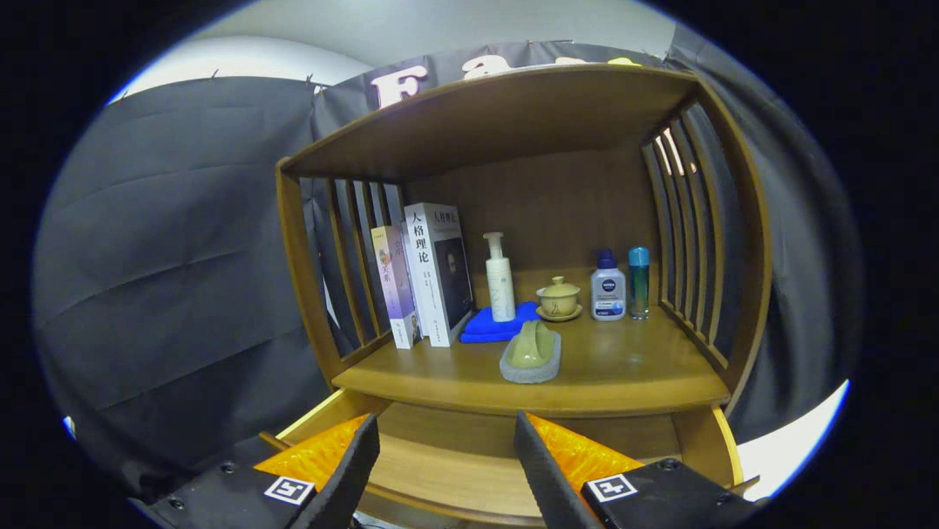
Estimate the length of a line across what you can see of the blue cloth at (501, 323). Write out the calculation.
Actual size ~ 12.8 cm
Opposite edges: (465, 328), (539, 318)
Size in pixels = sqrt((539 - 465)**2 + (328 - 318)**2) = 75 px
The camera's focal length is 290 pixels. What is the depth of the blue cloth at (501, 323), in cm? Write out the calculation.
Distance from the camera = focal length * actual size / size in pixels = 290 * 12.8 / 75 = 49.5 cm
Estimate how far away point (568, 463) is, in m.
0.089
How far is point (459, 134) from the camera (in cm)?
33.8
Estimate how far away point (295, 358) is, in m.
0.869
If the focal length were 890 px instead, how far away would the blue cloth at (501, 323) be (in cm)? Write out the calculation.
Distance from the camera = focal length * actual size / size in pixels = 890 * 12.8 / 75 = 151.9 cm
